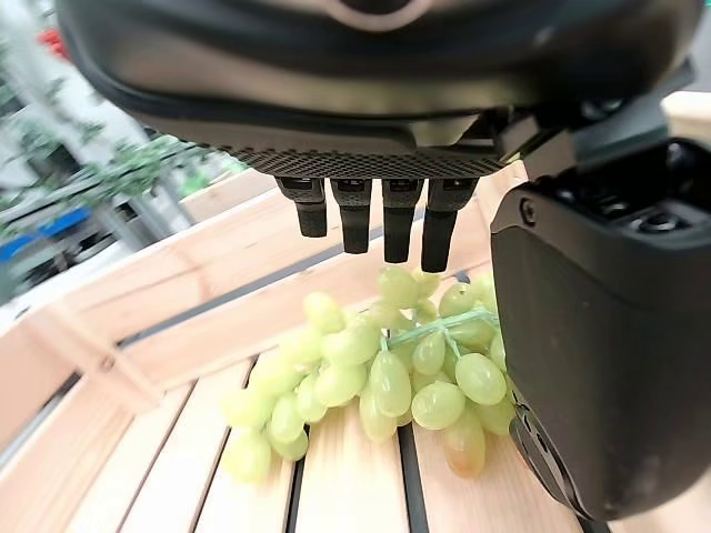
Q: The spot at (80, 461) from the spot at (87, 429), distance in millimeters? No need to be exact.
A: 26
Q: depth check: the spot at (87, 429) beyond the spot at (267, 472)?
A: Yes.
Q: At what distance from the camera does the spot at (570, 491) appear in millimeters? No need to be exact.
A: 101
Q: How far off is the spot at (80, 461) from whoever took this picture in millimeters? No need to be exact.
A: 266
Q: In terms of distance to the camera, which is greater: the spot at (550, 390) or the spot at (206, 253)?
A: spot at (206, 253)
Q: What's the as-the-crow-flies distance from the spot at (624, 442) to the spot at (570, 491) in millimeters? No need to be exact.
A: 40
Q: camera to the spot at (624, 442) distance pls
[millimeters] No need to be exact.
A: 74
